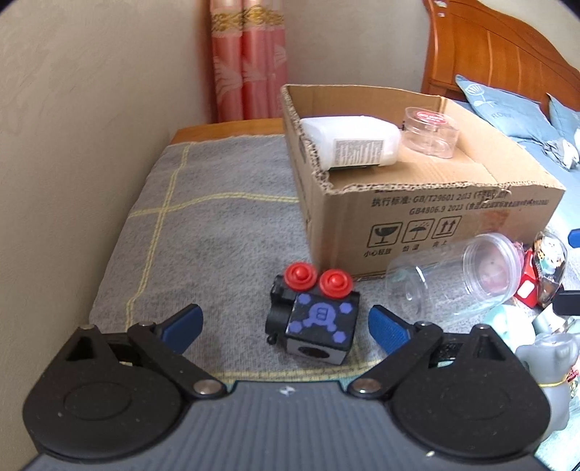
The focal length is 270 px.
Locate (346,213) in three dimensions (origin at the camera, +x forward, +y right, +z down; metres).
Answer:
(0.136, 0.031, -0.015)

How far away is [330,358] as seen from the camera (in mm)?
136

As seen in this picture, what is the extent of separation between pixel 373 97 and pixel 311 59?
0.998 meters

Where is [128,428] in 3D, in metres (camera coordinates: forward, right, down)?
(0.040, -0.033, 0.039)

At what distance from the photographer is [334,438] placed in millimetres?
43

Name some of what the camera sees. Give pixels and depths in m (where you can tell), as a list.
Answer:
- black cube toy (314, 319): 0.134 m
- cardboard box (417, 214): 0.144 m
- clear red-topped case (431, 130)
- clear plastic jar (457, 275)
- white container (355, 143): 0.222 m
- grey figurine (547, 370)

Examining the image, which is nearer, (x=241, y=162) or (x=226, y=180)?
(x=226, y=180)

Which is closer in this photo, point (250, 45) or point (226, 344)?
point (226, 344)

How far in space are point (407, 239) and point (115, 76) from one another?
0.313m

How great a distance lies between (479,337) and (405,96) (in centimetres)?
35.6

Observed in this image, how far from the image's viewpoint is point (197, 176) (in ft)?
0.886

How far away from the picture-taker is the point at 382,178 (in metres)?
0.243

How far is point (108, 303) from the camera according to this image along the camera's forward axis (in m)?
0.168

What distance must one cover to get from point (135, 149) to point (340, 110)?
267mm

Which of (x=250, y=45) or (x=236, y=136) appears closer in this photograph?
(x=236, y=136)

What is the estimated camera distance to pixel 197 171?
278 millimetres

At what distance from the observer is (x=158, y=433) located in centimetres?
4.1

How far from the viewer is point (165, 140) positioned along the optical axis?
0.358 m
